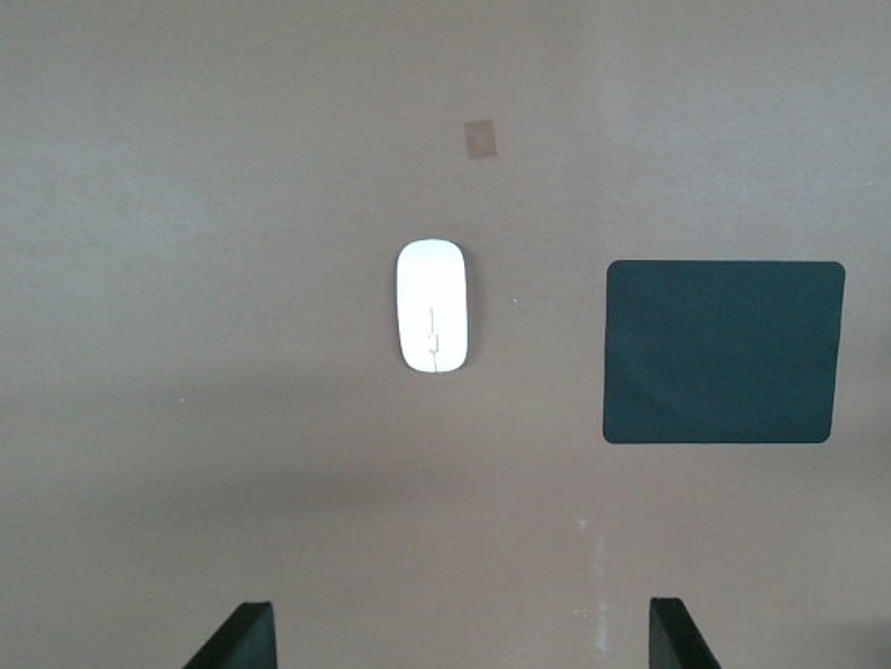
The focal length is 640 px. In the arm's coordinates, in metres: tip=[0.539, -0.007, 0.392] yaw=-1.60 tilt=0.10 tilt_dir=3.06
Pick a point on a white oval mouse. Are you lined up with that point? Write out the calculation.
White oval mouse: at (429, 275)
Going straight down, the gripper lands at: (495, 358)
Gap right in the picture ≈ -0.055 m
Gap up in the picture ≈ 0.073 m
Picture right, in the arm's axes = (cos(yaw), sin(yaw)) = (cos(-1.60), sin(-1.60)) = (-0.029, -1.000)
Picture up, in the arm's axes = (-sin(yaw), cos(yaw)) = (1.000, -0.029)
Move = gap right * picture right + gap up * picture up = -0.055 * (-0.029, -1.000) + 0.073 * (1.000, -0.029) = (0.075, 0.053) m
Goal = tip + move = (0.539, -0.007) + (0.075, 0.053) = (0.614, 0.046) m
Distance to move = sqrt(0.075^2 + 0.053^2) = 0.092 m
Lined up (within 0.02 m)? 0.092 >= 0.02, so no
